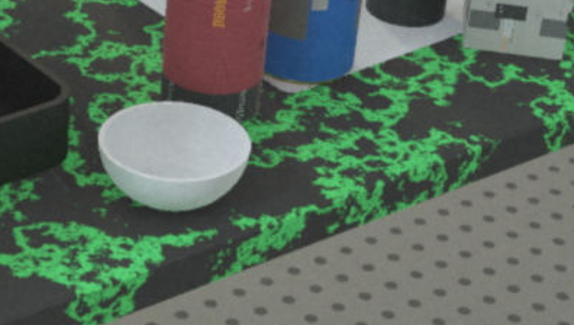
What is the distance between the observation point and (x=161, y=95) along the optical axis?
1.044m

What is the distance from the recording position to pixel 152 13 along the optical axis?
3.825 ft

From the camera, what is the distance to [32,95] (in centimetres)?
100.5

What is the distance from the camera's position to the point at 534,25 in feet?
3.774

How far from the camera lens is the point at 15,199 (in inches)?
37.23

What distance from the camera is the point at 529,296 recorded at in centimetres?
224.0

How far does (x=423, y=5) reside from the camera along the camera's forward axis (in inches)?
46.36
